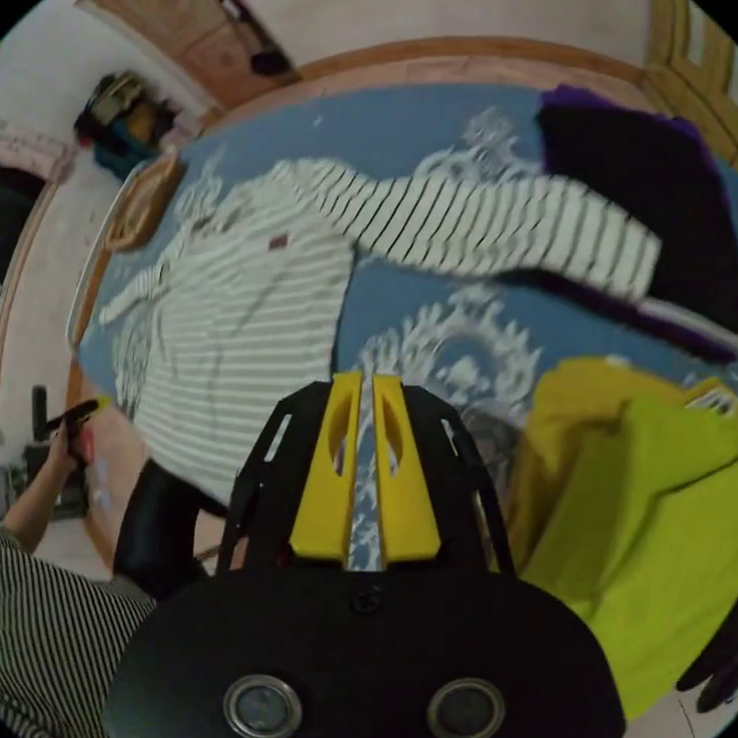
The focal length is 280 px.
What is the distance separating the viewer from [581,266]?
0.278 m

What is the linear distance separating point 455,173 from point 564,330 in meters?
0.367

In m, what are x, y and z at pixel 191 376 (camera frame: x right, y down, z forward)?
(-0.433, 0.013, 0.604)

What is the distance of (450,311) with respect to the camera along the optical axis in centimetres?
42.6

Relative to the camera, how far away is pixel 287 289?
1.778 feet

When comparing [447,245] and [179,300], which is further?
[179,300]

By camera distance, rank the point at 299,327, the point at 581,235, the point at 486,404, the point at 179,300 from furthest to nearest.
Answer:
the point at 179,300, the point at 299,327, the point at 486,404, the point at 581,235

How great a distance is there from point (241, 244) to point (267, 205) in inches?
4.72

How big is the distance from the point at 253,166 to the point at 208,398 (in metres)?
0.691

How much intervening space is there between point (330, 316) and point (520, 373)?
0.329 m

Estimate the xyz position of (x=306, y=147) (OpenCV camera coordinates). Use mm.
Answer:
(-167, -605, 621)

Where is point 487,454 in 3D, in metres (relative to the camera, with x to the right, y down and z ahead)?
(0.171, 0.121, 0.370)

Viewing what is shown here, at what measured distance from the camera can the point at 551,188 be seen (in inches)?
11.94

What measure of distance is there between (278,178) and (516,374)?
2.397 feet

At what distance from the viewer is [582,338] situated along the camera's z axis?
34.9 centimetres

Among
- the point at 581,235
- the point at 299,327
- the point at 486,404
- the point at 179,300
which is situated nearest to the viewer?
the point at 581,235

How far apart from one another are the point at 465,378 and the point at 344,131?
0.692 metres

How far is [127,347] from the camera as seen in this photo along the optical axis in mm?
780

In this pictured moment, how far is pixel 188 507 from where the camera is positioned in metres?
0.609

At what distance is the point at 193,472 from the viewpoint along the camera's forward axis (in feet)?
1.783

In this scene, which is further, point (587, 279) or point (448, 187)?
point (448, 187)

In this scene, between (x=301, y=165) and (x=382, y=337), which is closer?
(x=382, y=337)

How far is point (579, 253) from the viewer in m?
0.277
